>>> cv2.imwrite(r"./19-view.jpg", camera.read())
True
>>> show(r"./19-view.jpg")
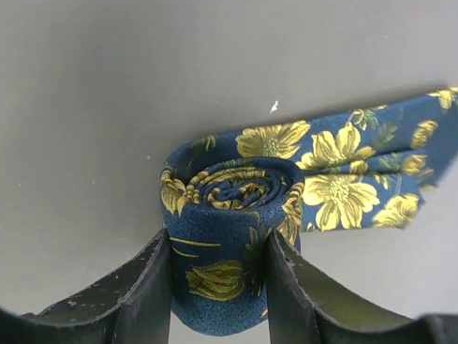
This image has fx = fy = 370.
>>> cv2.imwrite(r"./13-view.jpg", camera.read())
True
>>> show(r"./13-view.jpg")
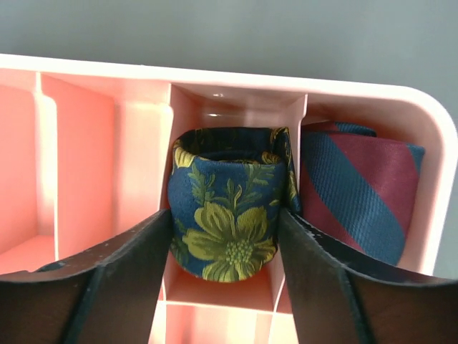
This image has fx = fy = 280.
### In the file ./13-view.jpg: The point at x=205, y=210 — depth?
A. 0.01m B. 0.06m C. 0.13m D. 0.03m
C

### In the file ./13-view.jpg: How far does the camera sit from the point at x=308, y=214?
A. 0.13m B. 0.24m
A

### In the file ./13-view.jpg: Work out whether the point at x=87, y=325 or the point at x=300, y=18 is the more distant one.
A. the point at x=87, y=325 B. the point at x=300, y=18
B

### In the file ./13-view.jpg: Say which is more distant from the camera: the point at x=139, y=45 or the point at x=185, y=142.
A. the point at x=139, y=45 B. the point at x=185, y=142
A

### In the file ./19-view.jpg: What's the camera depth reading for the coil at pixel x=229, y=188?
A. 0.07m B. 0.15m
B

